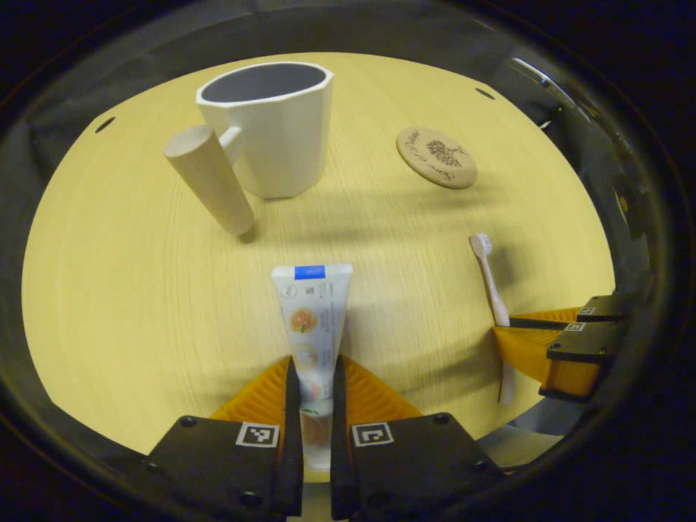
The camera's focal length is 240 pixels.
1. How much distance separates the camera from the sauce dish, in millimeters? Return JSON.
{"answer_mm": null}
2. Can you see the cup? Return JSON.
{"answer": true}
3. I'm checking: the toothpaste further than 80mm from the camera? Return JSON.
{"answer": true}
